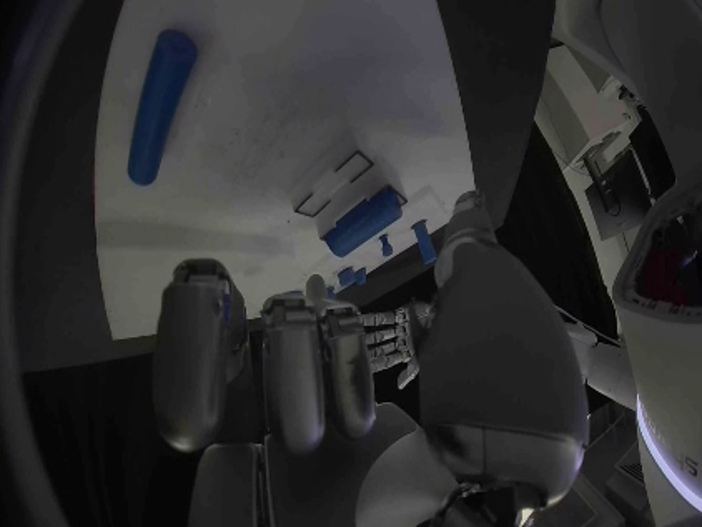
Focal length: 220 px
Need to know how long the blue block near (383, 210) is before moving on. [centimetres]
Looks like 6.0 centimetres.
